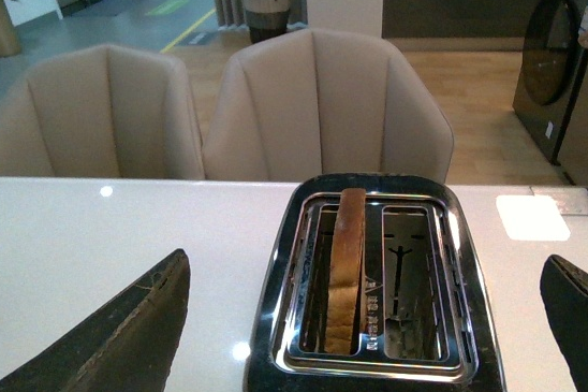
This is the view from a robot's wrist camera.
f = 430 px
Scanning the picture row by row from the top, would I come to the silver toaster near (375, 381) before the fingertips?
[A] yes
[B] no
B
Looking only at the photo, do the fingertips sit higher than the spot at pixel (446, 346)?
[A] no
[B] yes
B
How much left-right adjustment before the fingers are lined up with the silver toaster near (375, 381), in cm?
1.7 centimetres to the right
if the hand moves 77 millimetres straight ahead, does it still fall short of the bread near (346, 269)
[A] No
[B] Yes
B
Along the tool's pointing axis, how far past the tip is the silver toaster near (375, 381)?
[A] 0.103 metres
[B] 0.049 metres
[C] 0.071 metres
C
